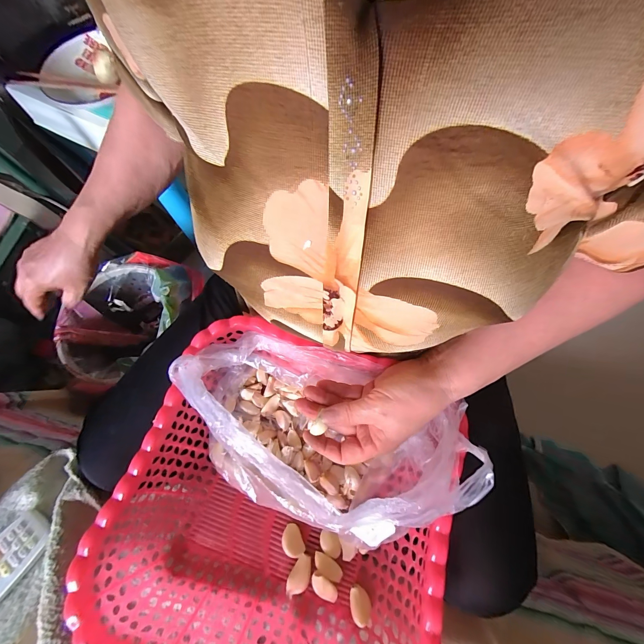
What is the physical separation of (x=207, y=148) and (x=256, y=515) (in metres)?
0.366

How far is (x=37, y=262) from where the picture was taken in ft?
1.233

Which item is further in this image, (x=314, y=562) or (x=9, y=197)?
(x=9, y=197)

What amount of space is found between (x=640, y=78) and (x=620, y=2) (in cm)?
3.0

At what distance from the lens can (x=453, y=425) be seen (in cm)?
27.7

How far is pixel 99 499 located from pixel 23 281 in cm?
29.2

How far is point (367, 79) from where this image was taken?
13.3 centimetres

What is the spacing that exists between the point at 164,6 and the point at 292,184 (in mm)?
103

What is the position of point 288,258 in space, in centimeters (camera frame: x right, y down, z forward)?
(-2.5, -4.6, 21.3)

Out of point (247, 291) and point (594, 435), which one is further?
point (594, 435)

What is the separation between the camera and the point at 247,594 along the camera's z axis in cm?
30.2

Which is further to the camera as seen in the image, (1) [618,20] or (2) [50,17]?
(2) [50,17]

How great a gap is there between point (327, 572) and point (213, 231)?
0.347 m

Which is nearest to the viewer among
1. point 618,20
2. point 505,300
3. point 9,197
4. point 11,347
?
point 618,20

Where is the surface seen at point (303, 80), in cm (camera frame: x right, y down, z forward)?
(-0.9, -11.9, 14.5)

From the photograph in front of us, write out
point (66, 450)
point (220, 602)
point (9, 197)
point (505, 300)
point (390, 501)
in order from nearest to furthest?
1. point (505, 300)
2. point (390, 501)
3. point (220, 602)
4. point (66, 450)
5. point (9, 197)

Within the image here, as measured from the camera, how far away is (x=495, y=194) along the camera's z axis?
157 mm

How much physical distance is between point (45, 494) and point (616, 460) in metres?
1.991

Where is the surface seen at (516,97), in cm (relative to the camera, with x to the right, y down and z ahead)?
(8.4, -9.7, 12.7)

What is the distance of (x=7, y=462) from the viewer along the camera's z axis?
15.08 inches

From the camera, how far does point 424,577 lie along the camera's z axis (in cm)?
25.1

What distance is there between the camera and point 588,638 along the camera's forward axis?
31.2cm

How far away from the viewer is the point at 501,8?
0.111m
